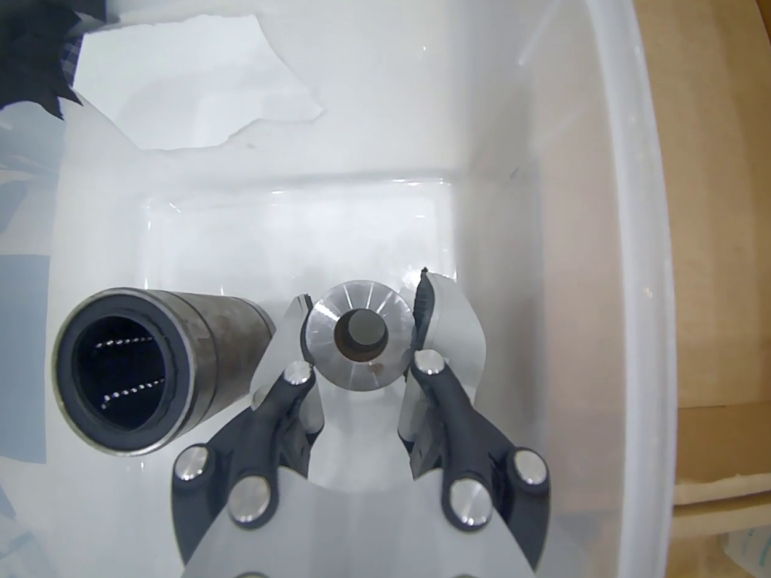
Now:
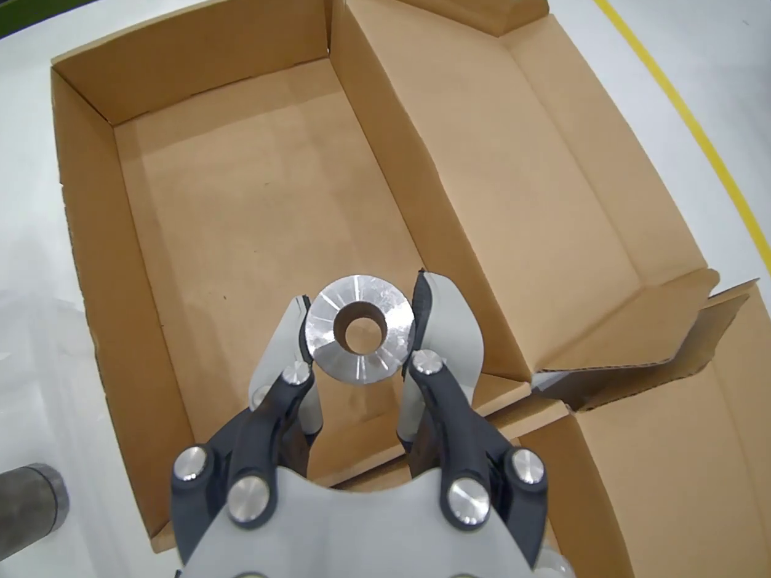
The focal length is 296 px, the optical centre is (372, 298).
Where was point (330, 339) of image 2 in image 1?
moved
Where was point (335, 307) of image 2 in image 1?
moved
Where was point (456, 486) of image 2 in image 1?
on the gripper
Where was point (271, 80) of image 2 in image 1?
out of view
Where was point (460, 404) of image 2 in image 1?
on the gripper
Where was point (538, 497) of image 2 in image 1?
on the gripper
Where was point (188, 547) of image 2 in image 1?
on the gripper
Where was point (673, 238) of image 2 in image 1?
out of view
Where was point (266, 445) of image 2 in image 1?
on the gripper
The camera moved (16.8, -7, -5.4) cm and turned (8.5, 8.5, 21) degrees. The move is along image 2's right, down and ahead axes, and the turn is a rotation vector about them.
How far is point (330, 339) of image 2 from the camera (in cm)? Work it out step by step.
In image 1: it moved, so can't triangulate
Depth by eye ~ 10.2 cm
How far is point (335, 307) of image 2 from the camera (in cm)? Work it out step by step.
In image 1: it moved, so can't triangulate
Depth by eye ~ 10.6 cm
